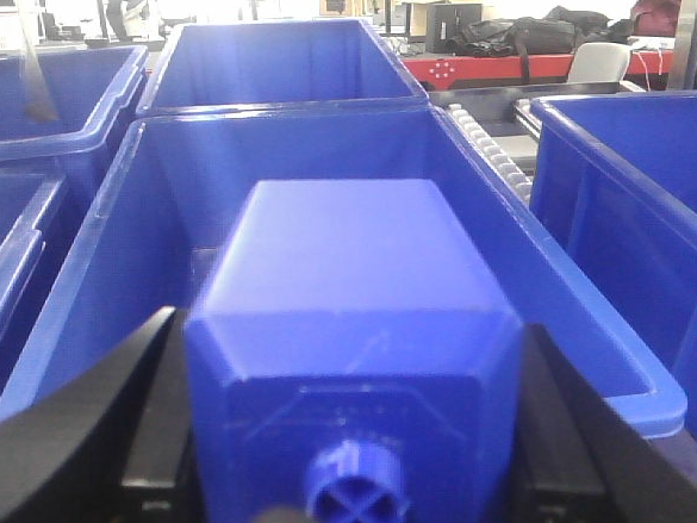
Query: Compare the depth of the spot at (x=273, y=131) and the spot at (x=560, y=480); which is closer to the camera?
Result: Going with the spot at (x=560, y=480).
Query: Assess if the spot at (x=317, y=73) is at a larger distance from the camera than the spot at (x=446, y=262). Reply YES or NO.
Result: YES
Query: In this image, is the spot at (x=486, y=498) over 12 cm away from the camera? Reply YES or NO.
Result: NO
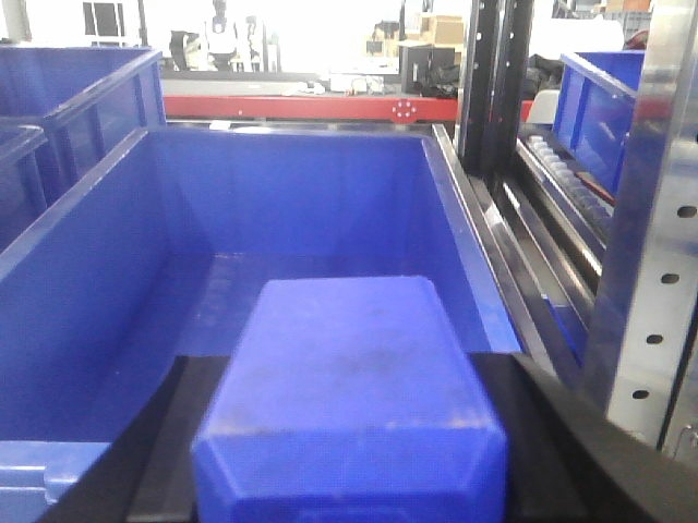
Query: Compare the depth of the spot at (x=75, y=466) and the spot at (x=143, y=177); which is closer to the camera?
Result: Going with the spot at (x=75, y=466).
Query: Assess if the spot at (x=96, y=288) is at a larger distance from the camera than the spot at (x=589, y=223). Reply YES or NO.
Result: NO
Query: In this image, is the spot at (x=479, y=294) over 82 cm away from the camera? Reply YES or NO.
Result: NO
